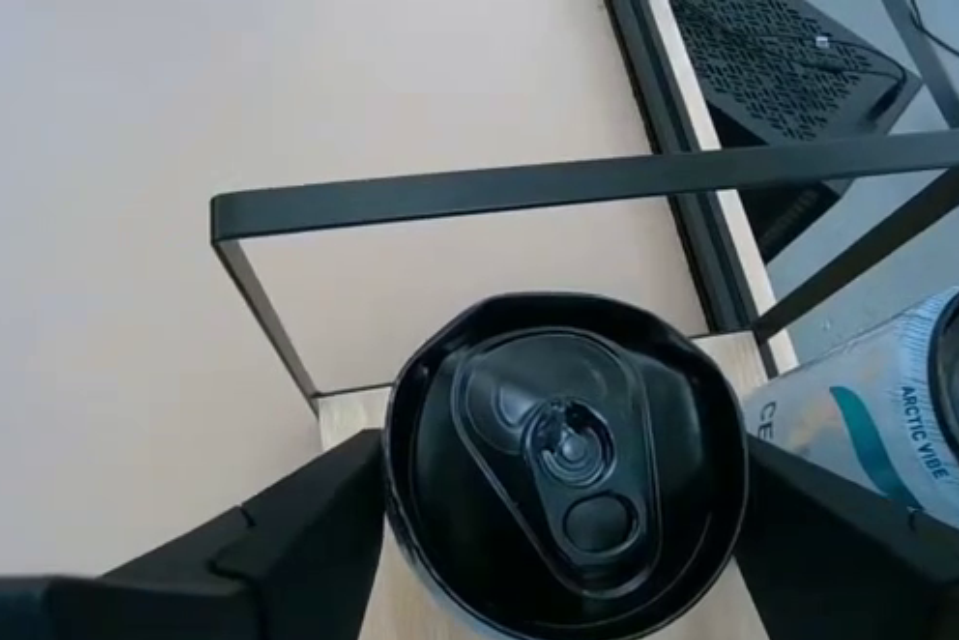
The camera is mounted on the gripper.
[request] What's the vertical misalignment between the gripper heading and the can located at column 563, row 436, seen in the wrist cam?
[reply] Up: 0.011 meters
[request] Guess how far the can located at column 563, row 436 is from the lens.
[reply] Around 0.093 meters
